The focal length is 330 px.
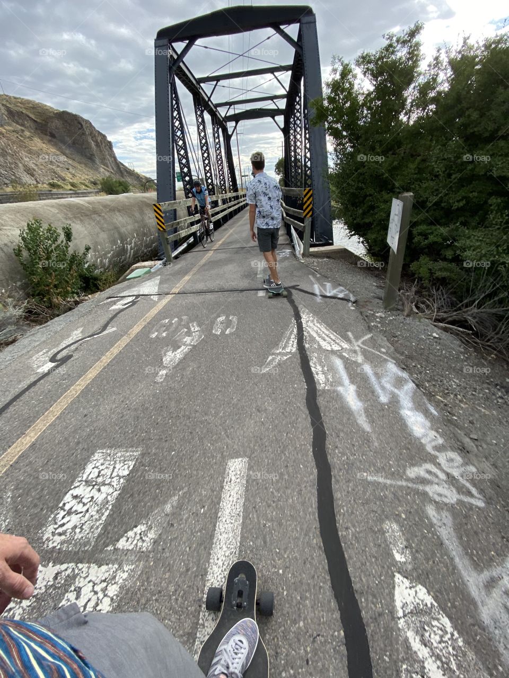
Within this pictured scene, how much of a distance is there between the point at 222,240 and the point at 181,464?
37.3 feet

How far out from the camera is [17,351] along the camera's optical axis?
4398 mm

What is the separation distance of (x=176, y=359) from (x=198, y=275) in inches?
152

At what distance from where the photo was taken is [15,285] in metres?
6.46

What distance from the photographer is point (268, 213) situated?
17.2 ft

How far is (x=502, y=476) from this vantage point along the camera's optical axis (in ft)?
7.23

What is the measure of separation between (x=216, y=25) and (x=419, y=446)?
13.4 m

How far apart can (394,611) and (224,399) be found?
6.24 feet

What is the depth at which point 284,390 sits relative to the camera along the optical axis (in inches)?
120

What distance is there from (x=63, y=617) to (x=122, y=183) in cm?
4316

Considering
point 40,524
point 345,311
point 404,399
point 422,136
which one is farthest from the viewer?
point 422,136

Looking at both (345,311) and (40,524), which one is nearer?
(40,524)

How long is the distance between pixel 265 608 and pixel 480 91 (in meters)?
6.67

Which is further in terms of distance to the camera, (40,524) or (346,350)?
(346,350)

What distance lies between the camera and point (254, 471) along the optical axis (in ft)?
7.41

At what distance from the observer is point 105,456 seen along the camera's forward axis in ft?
8.21

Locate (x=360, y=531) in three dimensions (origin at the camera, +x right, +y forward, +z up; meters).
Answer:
(0.60, 1.85, -1.09)

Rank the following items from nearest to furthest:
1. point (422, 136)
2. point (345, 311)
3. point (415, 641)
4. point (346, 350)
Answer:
point (415, 641), point (346, 350), point (345, 311), point (422, 136)

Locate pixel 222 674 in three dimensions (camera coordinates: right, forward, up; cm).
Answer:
(-13, 134, -138)

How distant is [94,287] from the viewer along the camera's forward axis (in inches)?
326

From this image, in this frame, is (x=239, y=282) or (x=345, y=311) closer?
(x=345, y=311)

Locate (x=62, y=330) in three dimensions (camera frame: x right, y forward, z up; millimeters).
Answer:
(-2917, 4949, 125)

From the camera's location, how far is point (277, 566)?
5.69 ft
